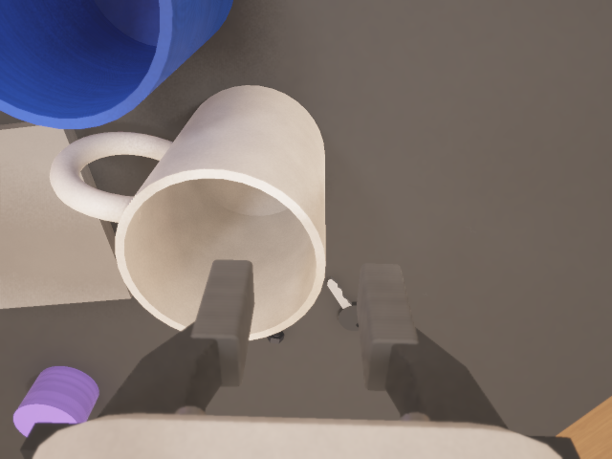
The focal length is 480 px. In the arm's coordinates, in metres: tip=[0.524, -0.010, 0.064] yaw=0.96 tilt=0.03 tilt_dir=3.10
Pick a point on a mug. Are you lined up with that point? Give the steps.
Mug: pixel (216, 210)
Spot straight below the gripper: (309, 223)
Offset right in the image ≈ -0.049 m
Offset up in the image ≈ -0.044 m (measured parallel to the ground, though from here the point appears above the landing spot)
Image right, in the arm's axes = (cos(yaw), sin(yaw)) = (cos(0.96), sin(0.96)) = (0.574, 0.819)
Image up, in the arm's axes = (-sin(yaw), cos(yaw)) = (-0.819, 0.574)
Move = offset right · image right + offset up · image up = -0.049 · (0.574, 0.819) + (-0.044) · (-0.819, 0.574) = (0.008, -0.065) m
Goal = tip + move = (0.524, -0.010) + (0.008, -0.065) = (0.532, -0.075) m
Length of the move = √(0.008² + (-0.065)²) = 0.065 m
Lined up (within 0.02 m)? 0.065 ≥ 0.02, so no
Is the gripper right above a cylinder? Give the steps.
Cylinder: pixel (57, 399)
Spot straight below the gripper: (309, 223)
Offset right in the image ≈ -0.156 m
Offset up in the image ≈ -0.178 m
Image right, in the arm's axes = (cos(yaw), sin(yaw)) = (cos(0.96), sin(0.96)) = (0.574, 0.819)
Image up, in the arm's axes = (-sin(yaw), cos(yaw)) = (-0.819, 0.574)
Move = offset right · image right + offset up · image up = -0.156 · (0.574, 0.819) + (-0.178) · (-0.819, 0.574) = (0.056, -0.230) m
Goal = tip + move = (0.524, -0.010) + (0.056, -0.230) = (0.580, -0.240) m
Length of the move = √(0.056² + (-0.230)²) = 0.237 m
Lined up (within 0.02 m)? 0.237 ≥ 0.02, so no
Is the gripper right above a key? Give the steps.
Key: pixel (346, 308)
Spot straight below the gripper: (309, 223)
Offset right in the image ≈ 0.023 m
Offset up in the image ≈ -0.112 m
Image right, in the arm's axes = (cos(yaw), sin(yaw)) = (cos(0.96), sin(0.96)) = (0.574, 0.819)
Image up, in the arm's axes = (-sin(yaw), cos(yaw)) = (-0.819, 0.574)
Move = offset right · image right + offset up · image up = 0.023 · (0.574, 0.819) + (-0.112) · (-0.819, 0.574) = (0.105, -0.045) m
Goal = tip + move = (0.524, -0.010) + (0.105, -0.045) = (0.629, -0.055) m
Length of the move = √(0.105² + (-0.045)²) = 0.114 m
Lined up (within 0.02 m)? 0.114 ≥ 0.02, so no
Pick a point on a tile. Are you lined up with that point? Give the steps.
Tile: pixel (48, 229)
Spot straight below the gripper: (309, 223)
Offset right in the image ≈ -0.141 m
Offset up in the image ≈ -0.061 m
Image right, in the arm's axes = (cos(yaw), sin(yaw)) = (cos(0.96), sin(0.96)) = (0.574, 0.819)
Image up, in the arm's axes = (-sin(yaw), cos(yaw)) = (-0.819, 0.574)
Move = offset right · image right + offset up · image up = -0.141 · (0.574, 0.819) + (-0.061) · (-0.819, 0.574) = (-0.031, -0.150) m
Goal = tip + move = (0.524, -0.010) + (-0.031, -0.150) = (0.493, -0.160) m
Length of the move = √((-0.031)² + (-0.150)²) = 0.153 m
Lined up (within 0.02 m)? 0.153 ≥ 0.02, so no
